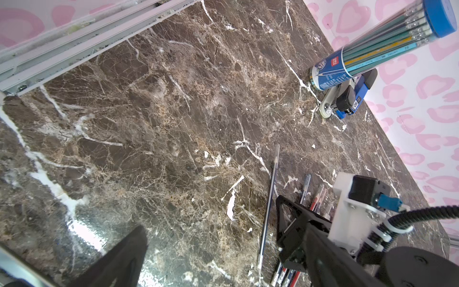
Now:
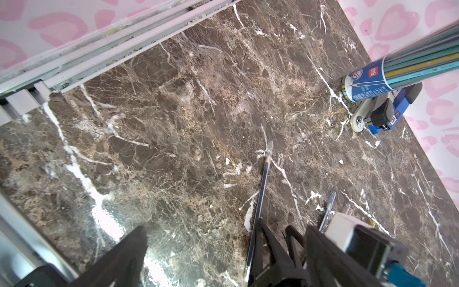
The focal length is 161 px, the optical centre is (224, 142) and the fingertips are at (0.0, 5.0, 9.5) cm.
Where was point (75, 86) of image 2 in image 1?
[34, 88]
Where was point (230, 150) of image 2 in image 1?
[208, 143]
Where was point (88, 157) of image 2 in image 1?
[55, 162]
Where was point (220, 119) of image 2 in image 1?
[196, 114]
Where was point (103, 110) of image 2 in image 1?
[69, 111]
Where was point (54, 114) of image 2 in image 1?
[11, 119]
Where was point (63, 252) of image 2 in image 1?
[34, 265]
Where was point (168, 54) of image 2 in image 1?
[137, 51]
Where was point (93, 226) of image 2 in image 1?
[68, 234]
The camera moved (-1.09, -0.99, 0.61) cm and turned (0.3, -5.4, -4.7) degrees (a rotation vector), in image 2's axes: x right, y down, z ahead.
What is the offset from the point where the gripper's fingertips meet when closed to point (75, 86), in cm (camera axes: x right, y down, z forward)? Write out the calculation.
In image 1: (34, 88)
Lens distortion: small
With the camera's turn undone = (34, 88) rotated by (-0.3, 5.4, 4.7) degrees = (71, 81)
Parallax in y = 81 - 86 = -5 px, too small to triangulate
Depth by eye: about 20.1 cm
Right of the camera: about -18.6 cm
Down from the camera: about -6.6 cm
Offset = (right, down, depth) - fingertips = (-18.6, -6.6, 20.1) - (0.0, 5.0, 9.5) = (-18.6, -11.6, 10.6) cm
Between the fingers? no
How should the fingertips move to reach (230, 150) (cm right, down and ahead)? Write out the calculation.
In image 1: (208, 143)
Lens distortion: small
With the camera's turn undone = (208, 143) rotated by (-0.3, 5.4, 4.7) degrees = (223, 143)
Parallax in x = 223 - 230 = -7 px, too small to triangulate
Depth by eye: about 26.1 cm
Right of the camera: about 1.0 cm
Down from the camera: about 1.1 cm
Offset = (right, down, depth) - fingertips = (1.0, 1.1, 26.1) - (0.0, 5.0, 9.5) = (1.0, -3.9, 16.6) cm
Between the fingers? no
